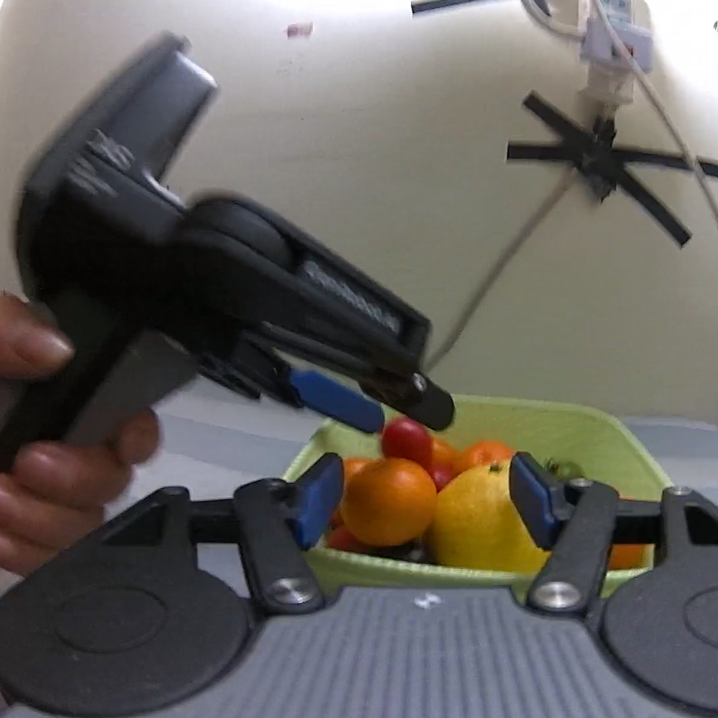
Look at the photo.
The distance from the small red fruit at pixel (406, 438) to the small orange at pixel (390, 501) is 73 mm.
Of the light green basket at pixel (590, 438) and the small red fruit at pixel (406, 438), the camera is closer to the small red fruit.
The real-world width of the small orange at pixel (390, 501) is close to 37 mm.
